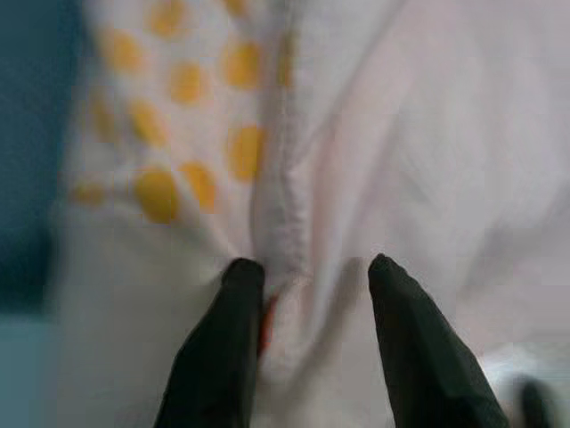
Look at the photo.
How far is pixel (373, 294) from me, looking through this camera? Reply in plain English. From the lens, pixel (373, 294) is about 9.3 centimetres away.
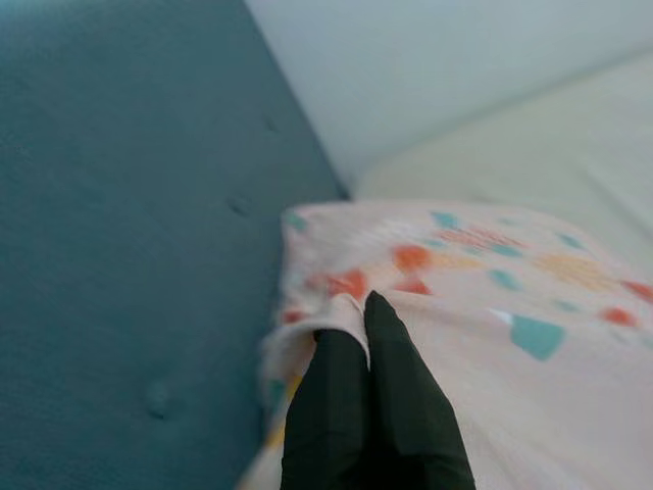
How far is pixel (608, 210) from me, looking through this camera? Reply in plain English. From the lens, pixel (608, 210) is about 53.7 centimetres away.
